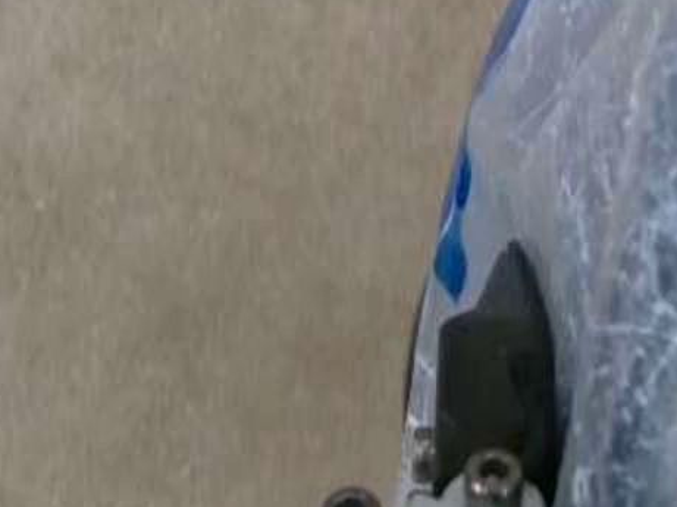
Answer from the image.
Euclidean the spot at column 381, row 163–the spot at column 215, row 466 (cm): 19.7
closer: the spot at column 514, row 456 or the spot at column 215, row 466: spot at column 514, row 456
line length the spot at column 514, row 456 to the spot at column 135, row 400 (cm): 43.4
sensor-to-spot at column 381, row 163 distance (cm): 53.6
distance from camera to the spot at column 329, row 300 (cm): 50.9
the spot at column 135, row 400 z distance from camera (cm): 50.3
